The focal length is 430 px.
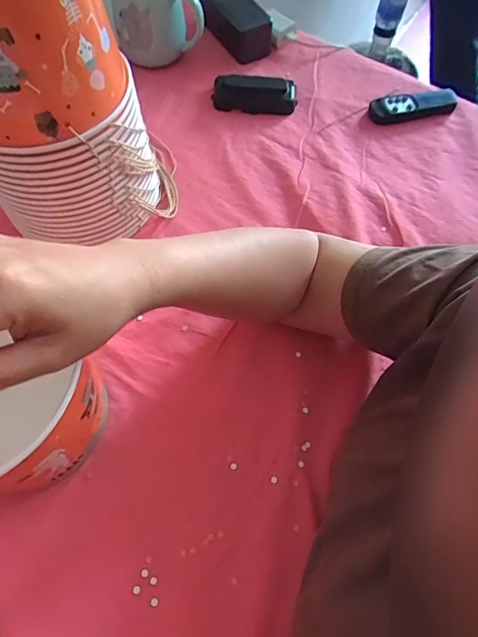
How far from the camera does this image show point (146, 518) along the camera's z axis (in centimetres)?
35.2

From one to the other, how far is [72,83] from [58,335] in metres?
0.216

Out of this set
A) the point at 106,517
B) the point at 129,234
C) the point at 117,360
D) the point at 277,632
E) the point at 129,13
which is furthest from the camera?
the point at 129,13

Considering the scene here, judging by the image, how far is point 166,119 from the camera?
55.2 centimetres

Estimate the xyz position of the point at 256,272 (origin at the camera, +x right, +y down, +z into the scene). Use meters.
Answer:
(0.013, -0.034, 0.325)

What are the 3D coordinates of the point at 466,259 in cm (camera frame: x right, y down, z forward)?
(15.0, -3.9, 28.4)

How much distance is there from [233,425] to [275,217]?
0.242 m

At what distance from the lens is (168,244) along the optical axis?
0.920 ft

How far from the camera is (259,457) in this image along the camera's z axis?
1.236ft

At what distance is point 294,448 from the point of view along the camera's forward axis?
377 mm

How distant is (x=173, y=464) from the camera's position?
372 millimetres

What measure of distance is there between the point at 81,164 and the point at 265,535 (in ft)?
1.136

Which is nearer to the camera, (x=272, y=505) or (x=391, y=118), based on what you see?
(x=272, y=505)

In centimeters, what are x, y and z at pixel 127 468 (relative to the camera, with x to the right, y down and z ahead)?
(-9.5, 12.8, 36.8)

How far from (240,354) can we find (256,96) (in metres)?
0.353

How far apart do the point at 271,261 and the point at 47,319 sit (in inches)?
7.16

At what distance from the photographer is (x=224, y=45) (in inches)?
24.74

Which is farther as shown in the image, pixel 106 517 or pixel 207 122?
pixel 207 122

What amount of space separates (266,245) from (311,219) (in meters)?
0.176

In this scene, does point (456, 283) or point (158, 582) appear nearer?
point (456, 283)

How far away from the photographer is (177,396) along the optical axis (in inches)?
15.68

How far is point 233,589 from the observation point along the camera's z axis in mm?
331

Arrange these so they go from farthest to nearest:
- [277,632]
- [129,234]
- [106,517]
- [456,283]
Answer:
[129,234] → [106,517] → [277,632] → [456,283]
